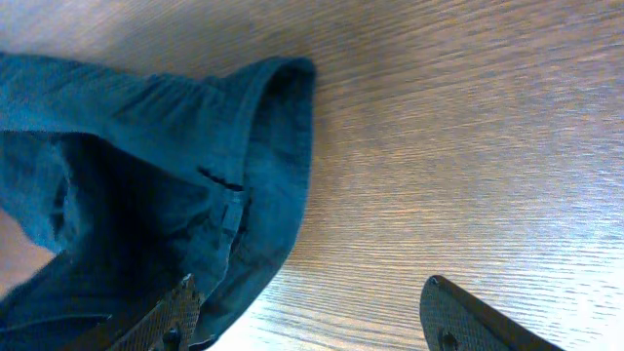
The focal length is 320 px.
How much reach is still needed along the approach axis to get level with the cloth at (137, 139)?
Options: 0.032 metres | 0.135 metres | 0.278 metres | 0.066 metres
0.135 metres
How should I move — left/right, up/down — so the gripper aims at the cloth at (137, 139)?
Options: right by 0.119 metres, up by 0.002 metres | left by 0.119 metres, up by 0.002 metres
left by 0.119 metres, up by 0.002 metres
